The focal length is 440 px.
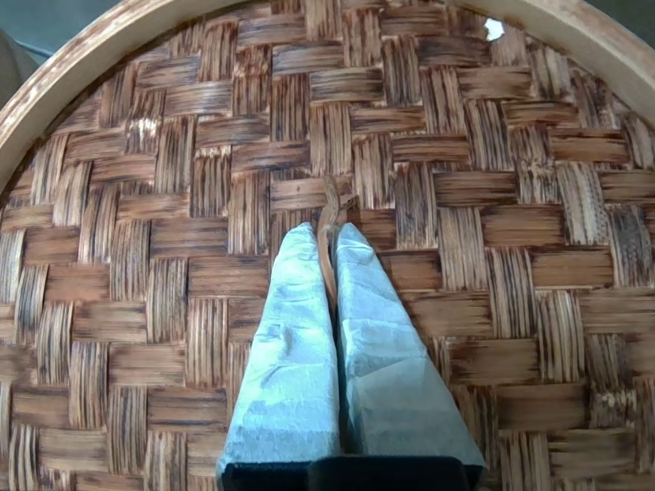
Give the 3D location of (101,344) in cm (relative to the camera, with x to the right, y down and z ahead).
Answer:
(-7.8, 3.4, 14.4)

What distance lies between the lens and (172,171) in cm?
15.9

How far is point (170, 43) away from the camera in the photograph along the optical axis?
0.170 metres

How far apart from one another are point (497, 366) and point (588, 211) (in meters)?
0.058

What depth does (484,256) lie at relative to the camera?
14.6 centimetres

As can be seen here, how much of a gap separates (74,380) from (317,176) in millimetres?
109

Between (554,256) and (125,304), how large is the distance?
142 millimetres

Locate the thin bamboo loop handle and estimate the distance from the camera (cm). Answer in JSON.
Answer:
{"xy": [331, 205], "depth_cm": 14.9}

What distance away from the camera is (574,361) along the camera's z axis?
0.449ft

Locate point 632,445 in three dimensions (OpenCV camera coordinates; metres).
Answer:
(0.086, 0.057, 0.132)

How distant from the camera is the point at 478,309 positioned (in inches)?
5.57

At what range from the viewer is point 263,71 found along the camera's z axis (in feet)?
0.545

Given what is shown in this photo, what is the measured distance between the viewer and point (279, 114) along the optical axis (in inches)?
6.37

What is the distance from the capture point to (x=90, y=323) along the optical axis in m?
0.146

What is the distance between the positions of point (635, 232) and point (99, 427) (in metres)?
0.183
